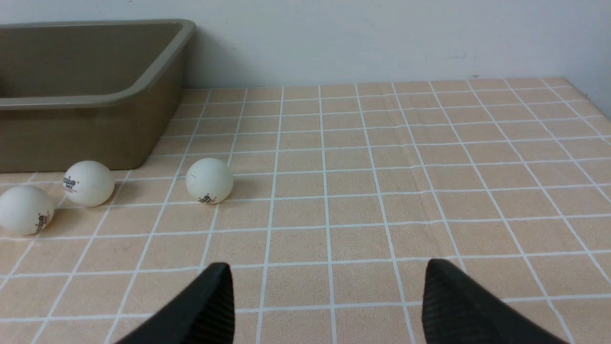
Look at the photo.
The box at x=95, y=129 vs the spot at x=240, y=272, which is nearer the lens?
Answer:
The spot at x=240, y=272
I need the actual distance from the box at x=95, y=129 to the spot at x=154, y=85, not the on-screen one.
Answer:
About 6.5cm
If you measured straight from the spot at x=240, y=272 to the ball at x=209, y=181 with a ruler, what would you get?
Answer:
About 8.5cm
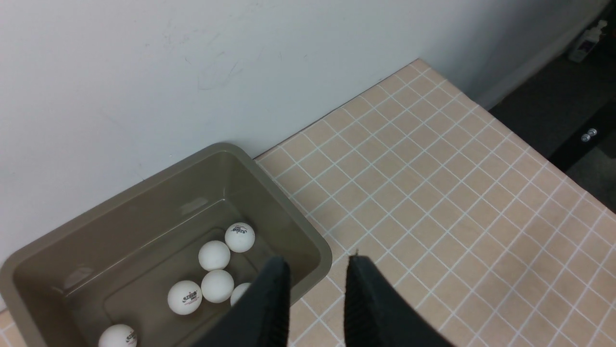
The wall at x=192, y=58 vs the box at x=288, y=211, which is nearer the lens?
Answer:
The wall
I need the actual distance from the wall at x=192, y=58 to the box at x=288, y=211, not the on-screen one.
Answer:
About 21.0cm
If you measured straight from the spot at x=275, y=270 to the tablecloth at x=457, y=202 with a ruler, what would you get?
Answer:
About 63.9cm
